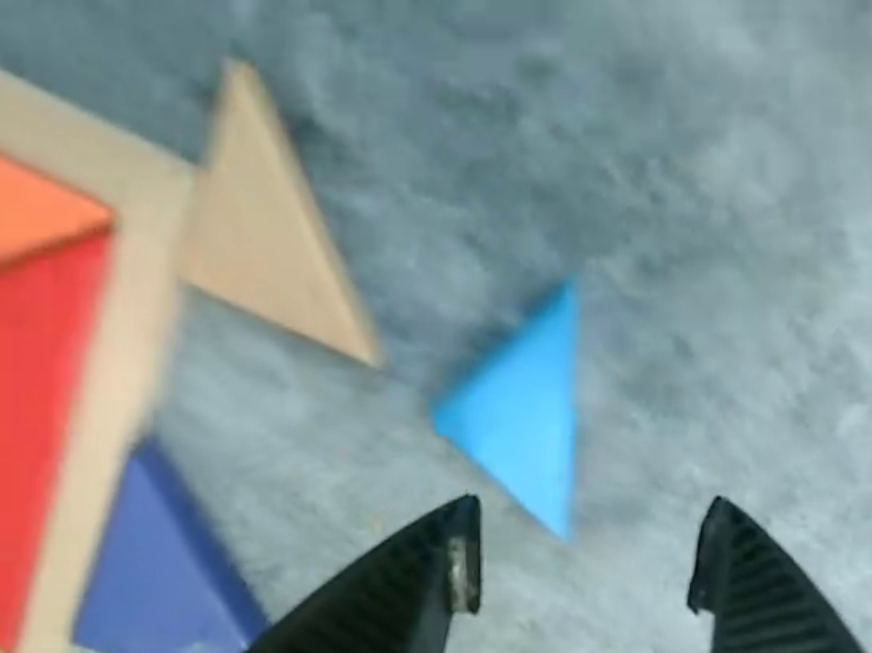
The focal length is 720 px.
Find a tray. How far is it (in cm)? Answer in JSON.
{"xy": [135, 320], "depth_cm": 11.8}
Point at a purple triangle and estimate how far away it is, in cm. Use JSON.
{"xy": [154, 576], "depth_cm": 13.9}
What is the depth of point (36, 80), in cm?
11.2
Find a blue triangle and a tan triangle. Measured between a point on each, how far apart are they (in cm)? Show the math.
Blue triangle: pixel (519, 410), depth ≈ 12.2 cm
Tan triangle: pixel (272, 242), depth ≈ 11.2 cm
Gap across the image ≈ 4.6 cm
Depth gap = 12.2 - 11.2 = 1.0 cm
Straight-line distance = sqrt(gap across the image^2 + depth gap^2) = sqrt(4.6^2 + 1.0^2) = 4.7 cm
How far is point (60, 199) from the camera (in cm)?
11.1
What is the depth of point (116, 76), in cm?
11.2
